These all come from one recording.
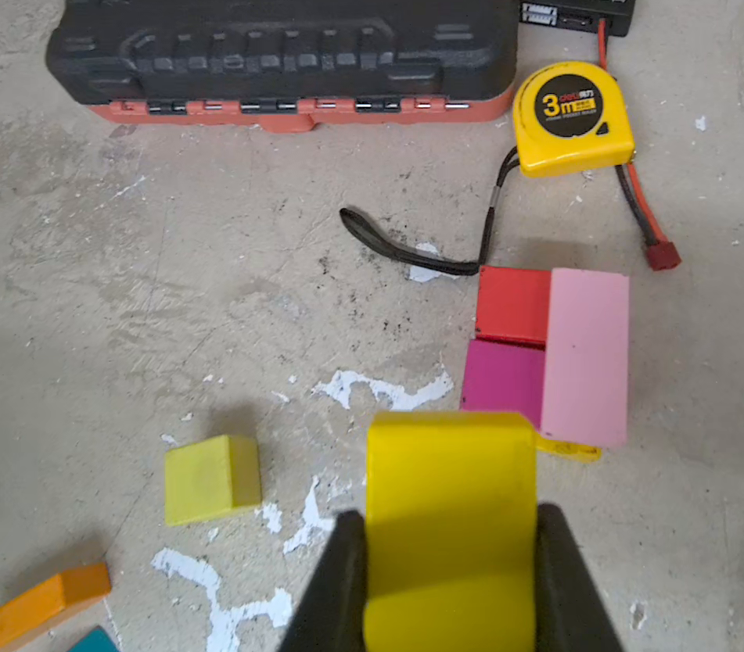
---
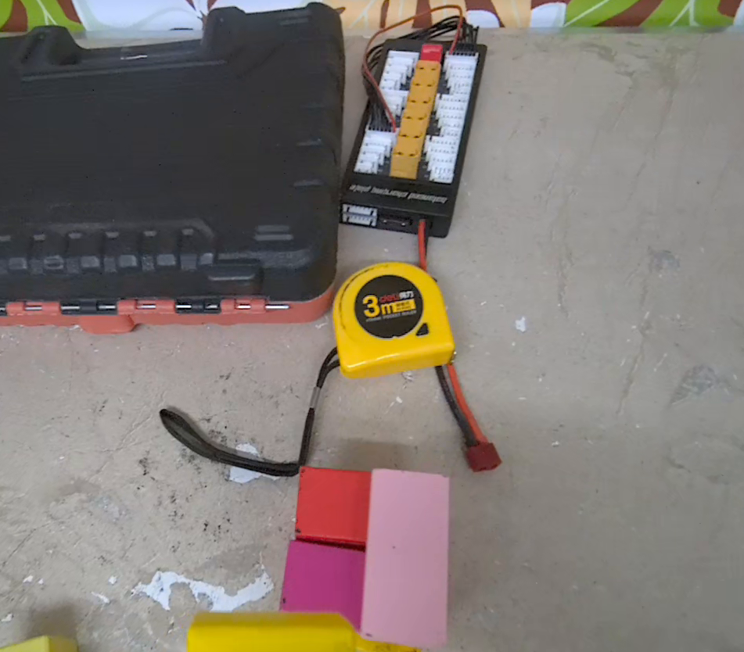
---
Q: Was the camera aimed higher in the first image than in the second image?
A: No.
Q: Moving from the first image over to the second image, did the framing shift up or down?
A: Up.
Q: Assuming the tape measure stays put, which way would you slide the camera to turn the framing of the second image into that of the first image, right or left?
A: Left.
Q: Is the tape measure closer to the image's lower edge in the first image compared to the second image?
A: No.
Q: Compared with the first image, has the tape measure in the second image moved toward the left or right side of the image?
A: Left.
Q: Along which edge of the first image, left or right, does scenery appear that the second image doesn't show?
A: Left.
